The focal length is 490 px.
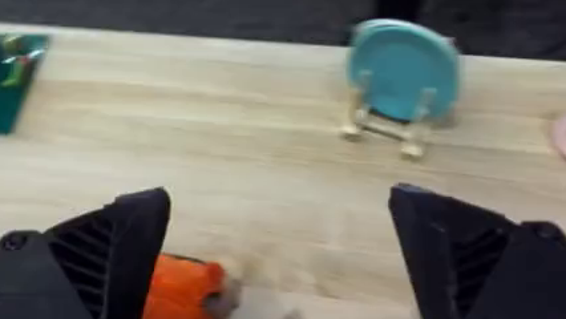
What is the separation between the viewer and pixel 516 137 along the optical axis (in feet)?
1.739

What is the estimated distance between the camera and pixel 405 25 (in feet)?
1.505

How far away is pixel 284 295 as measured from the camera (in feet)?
1.485

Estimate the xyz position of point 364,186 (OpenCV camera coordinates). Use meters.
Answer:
(0.085, 0.028, 0.508)

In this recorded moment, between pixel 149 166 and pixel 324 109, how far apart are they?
0.682 feet

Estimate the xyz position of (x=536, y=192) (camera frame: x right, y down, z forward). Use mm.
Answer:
(256, 33, 495)

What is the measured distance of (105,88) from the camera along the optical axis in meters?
0.595

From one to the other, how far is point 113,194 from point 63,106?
0.147 metres

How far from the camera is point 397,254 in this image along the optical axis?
46.8 cm

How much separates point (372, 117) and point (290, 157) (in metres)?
0.103

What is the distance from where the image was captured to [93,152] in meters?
0.548

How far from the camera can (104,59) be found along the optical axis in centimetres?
62.1

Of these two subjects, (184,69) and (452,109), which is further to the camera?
(184,69)

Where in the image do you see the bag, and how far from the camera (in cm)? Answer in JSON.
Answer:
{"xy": [172, 297], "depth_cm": 38.8}

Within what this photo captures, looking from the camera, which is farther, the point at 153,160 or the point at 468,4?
the point at 468,4

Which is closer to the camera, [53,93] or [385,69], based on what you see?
[385,69]

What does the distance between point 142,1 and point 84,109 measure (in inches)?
61.70

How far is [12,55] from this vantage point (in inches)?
24.61
